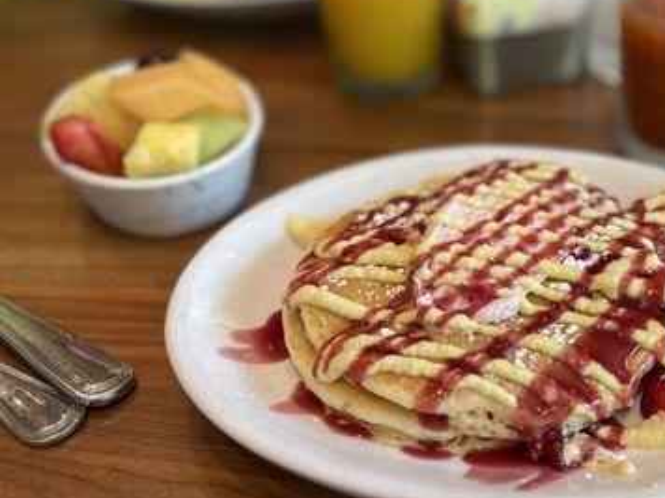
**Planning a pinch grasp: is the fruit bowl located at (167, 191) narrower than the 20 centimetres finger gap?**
yes

